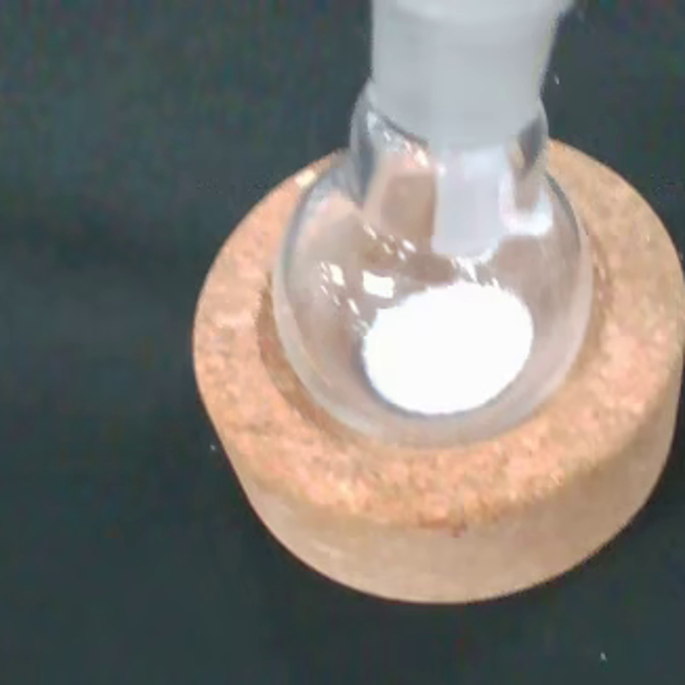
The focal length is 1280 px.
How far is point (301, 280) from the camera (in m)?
0.20
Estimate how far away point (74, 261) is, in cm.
25.9
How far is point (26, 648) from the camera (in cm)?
21.8
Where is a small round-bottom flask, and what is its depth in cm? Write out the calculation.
Pixel: (429, 295)
Endpoints: (291, 223), (576, 223)
Size in pixels = 576 - 291 = 285 px
Real size: about 4.3 cm
Distance = focal length * real size / size in pixels = 1280 * 4.3 / 285 = 19.3 cm
